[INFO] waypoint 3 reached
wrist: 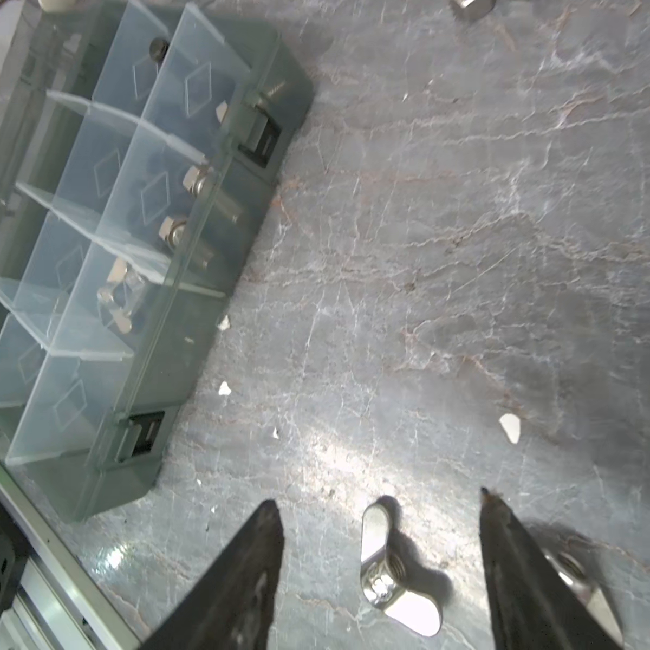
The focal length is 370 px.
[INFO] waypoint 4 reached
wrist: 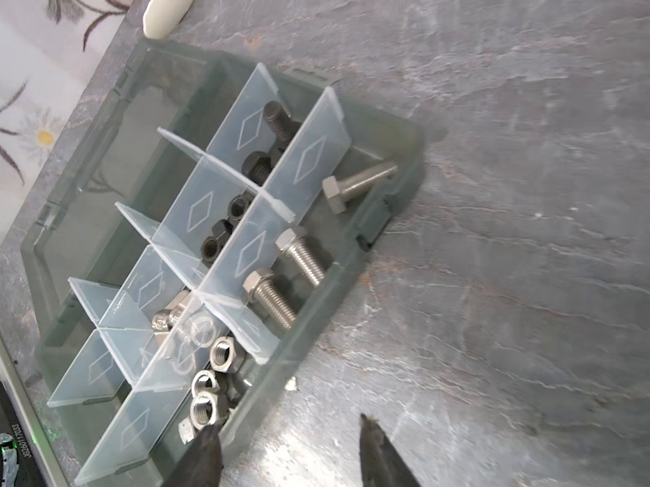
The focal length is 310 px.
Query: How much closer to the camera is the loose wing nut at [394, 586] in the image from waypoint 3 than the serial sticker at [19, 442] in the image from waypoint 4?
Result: 6.0 inches
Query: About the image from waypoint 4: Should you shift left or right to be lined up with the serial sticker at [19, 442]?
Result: left
